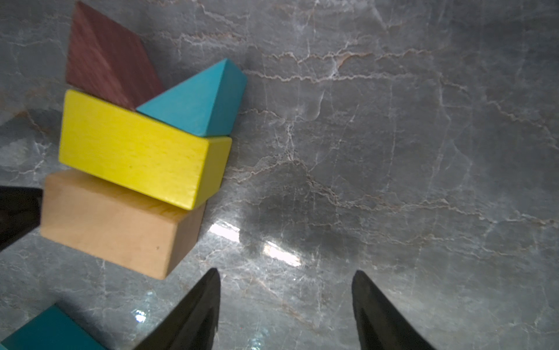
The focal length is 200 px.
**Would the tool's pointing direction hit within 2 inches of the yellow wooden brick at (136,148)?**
No

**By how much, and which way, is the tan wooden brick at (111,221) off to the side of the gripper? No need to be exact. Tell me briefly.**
Something like 3 inches to the left.

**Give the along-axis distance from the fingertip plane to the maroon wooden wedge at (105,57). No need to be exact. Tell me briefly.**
Estimated 1 inch.

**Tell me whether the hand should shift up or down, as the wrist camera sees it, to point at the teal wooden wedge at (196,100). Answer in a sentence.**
Move the hand up.

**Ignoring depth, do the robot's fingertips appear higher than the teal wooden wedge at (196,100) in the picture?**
No.

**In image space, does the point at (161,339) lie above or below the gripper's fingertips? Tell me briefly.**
The point at (161,339) appears below the gripper's fingertips in the image.

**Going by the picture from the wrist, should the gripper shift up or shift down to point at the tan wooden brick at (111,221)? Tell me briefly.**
Up, in its own frame.

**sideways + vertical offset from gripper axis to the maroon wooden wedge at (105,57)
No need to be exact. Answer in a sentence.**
You'd go 3 inches to the left and 4 inches up.

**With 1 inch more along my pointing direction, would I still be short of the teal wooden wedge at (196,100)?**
No

